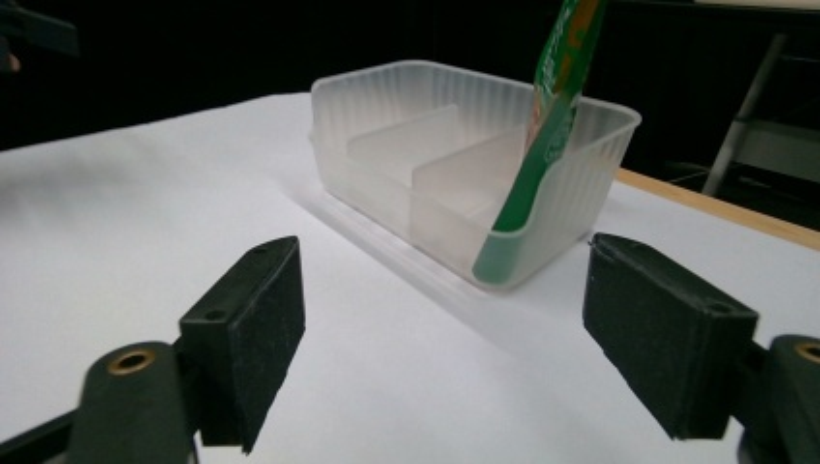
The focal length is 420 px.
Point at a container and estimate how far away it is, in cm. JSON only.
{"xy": [420, 130], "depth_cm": 37.1}
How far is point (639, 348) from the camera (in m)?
0.081
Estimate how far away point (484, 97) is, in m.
0.370
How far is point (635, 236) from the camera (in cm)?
32.2
